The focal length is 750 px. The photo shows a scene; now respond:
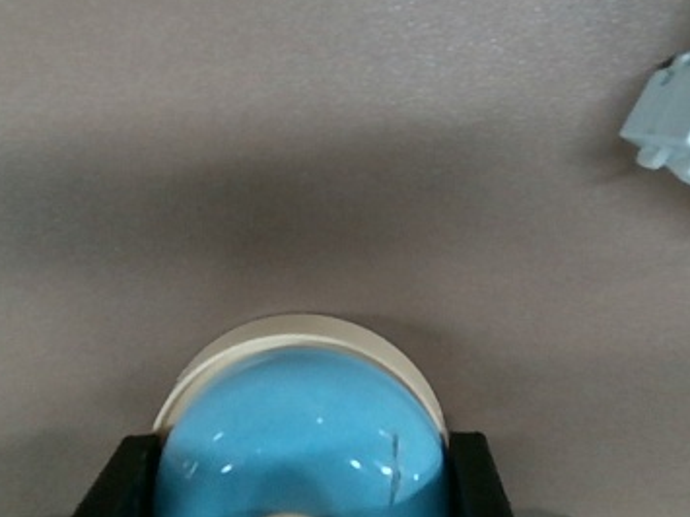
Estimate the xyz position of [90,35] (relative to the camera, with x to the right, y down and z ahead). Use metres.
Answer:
(-0.053, -0.046, 0.152)

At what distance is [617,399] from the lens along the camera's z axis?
0.539 feet

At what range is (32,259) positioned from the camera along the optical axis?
0.162 m

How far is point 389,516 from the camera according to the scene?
0.132 meters

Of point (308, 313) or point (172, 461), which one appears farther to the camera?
point (308, 313)

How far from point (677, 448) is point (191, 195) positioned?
0.118m

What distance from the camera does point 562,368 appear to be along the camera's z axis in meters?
0.163

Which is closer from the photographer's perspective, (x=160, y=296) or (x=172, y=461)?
(x=172, y=461)

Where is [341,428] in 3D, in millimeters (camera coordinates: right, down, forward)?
(-1, 29, 133)

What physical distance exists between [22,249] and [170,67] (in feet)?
0.166

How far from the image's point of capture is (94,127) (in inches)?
6.15

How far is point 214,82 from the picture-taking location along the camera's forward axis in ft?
0.504

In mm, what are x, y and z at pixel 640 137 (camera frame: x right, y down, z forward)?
(56, -23, 140)

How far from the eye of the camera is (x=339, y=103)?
154 millimetres

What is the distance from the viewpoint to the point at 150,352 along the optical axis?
6.51 inches

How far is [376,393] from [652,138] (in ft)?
0.225

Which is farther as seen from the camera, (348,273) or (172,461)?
(348,273)

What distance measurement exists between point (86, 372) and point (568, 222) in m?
0.108

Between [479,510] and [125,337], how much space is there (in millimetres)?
83

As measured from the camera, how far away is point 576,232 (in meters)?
0.157

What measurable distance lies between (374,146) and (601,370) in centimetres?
6.8
